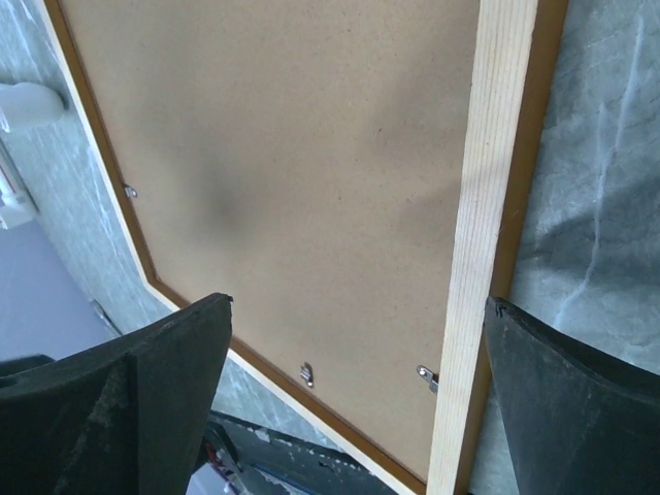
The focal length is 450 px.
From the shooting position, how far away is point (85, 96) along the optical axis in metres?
0.357

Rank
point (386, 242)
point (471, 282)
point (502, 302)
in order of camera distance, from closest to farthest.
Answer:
point (502, 302), point (471, 282), point (386, 242)

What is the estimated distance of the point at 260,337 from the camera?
33.0 cm

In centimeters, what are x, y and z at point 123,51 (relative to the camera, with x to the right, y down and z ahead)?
(-12.7, -12.2, 28.8)

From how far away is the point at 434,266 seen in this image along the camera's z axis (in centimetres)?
17.7

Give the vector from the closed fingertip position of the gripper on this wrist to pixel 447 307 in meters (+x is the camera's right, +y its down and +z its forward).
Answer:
(0.040, 0.007, 0.032)

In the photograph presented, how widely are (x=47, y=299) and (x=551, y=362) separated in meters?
0.902

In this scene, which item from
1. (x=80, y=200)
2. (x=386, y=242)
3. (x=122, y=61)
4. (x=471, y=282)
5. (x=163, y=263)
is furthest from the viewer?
(x=80, y=200)

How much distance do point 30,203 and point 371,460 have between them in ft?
2.306

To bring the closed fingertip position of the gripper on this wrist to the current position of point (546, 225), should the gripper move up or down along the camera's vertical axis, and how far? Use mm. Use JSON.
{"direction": "up", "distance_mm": 25}

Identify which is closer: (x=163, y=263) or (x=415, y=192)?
(x=415, y=192)

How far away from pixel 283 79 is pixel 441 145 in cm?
8.1

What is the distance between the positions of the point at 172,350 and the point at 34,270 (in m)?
0.842

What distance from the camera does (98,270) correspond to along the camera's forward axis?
0.650 m

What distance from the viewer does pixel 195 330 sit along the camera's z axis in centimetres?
12.1

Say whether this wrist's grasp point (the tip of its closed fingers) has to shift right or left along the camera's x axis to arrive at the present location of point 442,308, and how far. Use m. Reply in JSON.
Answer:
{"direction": "right", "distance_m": 0.038}

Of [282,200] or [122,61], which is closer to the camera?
[282,200]

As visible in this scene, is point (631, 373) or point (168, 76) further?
point (168, 76)

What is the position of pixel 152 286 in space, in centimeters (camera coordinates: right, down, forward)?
(-16.5, 3.6, 43.5)

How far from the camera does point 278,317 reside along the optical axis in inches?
11.56

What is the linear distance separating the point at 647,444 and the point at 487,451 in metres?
0.180

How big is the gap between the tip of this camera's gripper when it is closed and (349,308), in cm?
8.5

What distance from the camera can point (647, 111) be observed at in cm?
10.7

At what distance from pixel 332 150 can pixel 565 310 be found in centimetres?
11.1

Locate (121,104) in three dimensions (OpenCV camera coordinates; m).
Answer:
(-0.145, -0.100, 0.326)

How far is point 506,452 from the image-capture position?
20.5 cm

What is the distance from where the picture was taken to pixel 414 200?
0.170 m
